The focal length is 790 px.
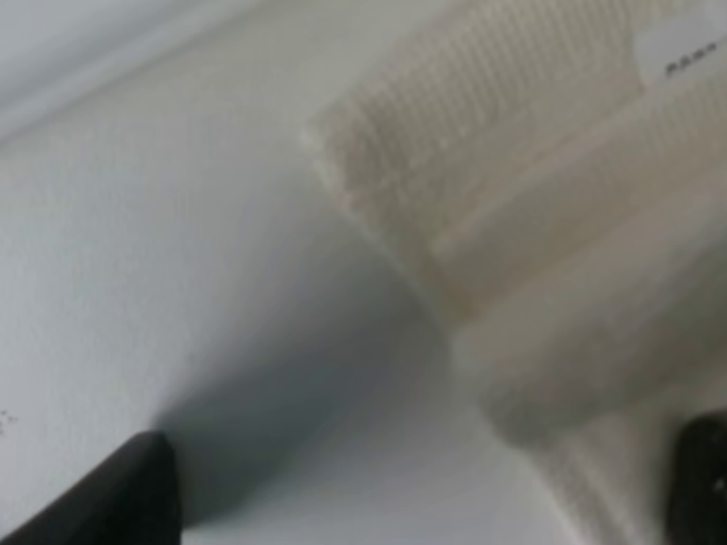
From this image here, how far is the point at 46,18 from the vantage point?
0.103 meters

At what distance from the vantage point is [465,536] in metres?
0.125

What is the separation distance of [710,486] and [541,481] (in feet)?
0.089

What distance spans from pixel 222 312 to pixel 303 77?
35 millimetres

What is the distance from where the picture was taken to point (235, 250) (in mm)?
112

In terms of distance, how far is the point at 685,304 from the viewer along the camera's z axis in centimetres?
10.8

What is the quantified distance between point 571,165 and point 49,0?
7.1cm

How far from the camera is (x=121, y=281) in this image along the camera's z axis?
0.114m

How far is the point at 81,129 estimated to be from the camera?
107 millimetres

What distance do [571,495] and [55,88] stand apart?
3.59 inches

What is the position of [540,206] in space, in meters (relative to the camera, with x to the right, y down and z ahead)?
(0.024, -0.009, 0.108)

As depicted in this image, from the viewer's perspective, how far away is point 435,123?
0.105 meters

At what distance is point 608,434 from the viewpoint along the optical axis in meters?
0.114

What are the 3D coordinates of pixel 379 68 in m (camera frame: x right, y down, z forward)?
(0.002, -0.027, 0.104)

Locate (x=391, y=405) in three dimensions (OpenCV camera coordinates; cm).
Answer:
(0.4, 2.0, 11.8)

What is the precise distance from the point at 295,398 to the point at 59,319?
0.035 meters

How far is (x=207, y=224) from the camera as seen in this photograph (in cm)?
11.1
